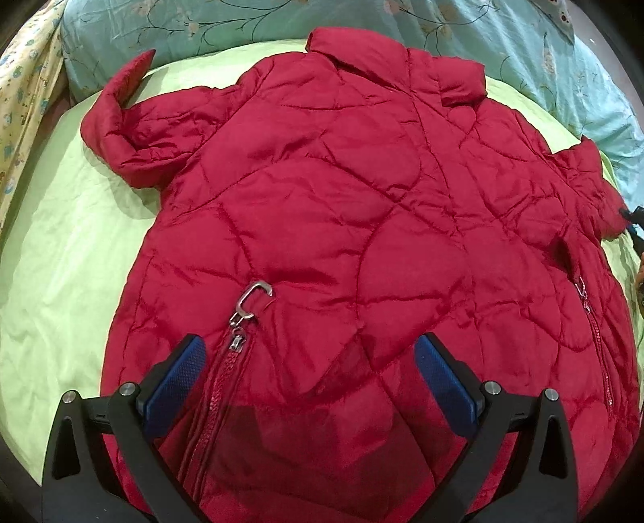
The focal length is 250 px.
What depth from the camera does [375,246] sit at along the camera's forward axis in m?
0.138

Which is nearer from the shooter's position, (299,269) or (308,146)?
(299,269)

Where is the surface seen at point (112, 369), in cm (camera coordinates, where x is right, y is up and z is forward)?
(-11.5, -6.2, 10.0)

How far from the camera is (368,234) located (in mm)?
142

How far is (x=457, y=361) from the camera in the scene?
7.9cm

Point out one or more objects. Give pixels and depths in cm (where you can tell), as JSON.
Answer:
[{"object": "yellow patterned cloth", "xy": [20, 101]}, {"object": "teal floral quilt", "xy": [523, 48]}, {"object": "red quilted jacket", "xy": [342, 209], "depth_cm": 14.5}, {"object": "lime-green sheet", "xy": [60, 258]}]

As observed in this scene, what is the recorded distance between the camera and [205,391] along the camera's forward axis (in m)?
0.111

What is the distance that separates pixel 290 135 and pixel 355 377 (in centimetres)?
16.6

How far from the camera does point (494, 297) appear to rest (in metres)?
0.134

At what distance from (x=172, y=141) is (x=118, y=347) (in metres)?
0.170

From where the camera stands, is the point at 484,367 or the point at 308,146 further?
the point at 308,146

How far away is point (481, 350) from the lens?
0.394ft

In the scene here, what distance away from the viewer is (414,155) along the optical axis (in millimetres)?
179

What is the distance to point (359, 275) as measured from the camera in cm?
13.1

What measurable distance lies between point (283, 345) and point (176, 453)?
0.295 feet

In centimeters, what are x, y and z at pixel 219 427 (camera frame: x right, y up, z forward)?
(-4.7, -8.5, 10.2)

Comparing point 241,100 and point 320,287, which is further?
point 241,100

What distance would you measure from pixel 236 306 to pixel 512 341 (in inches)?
7.01
